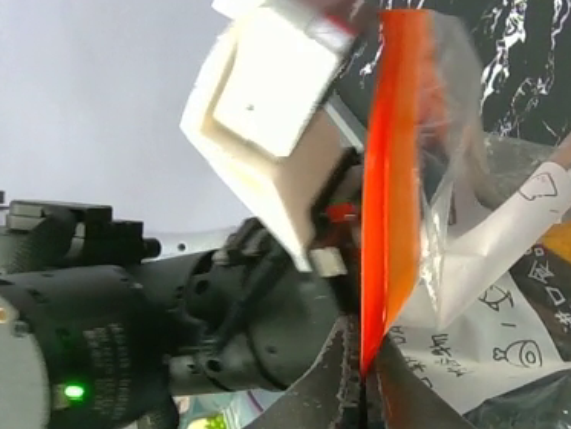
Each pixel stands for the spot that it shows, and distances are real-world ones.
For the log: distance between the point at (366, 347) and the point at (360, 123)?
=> 517 millimeters.
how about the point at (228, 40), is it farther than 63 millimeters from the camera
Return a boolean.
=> True
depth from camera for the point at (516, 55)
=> 397 millimeters.
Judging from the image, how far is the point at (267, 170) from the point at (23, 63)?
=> 544 millimeters.
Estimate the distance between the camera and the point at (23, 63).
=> 627 millimeters.
